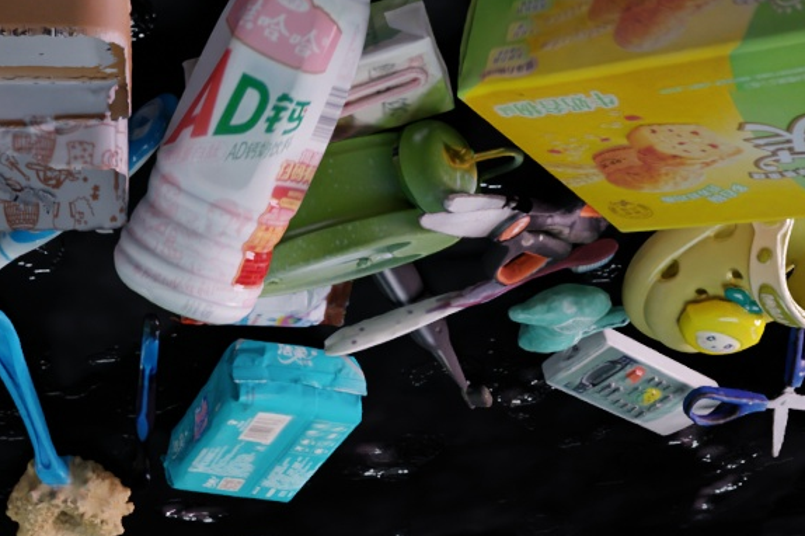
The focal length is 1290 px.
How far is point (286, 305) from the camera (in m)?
0.74
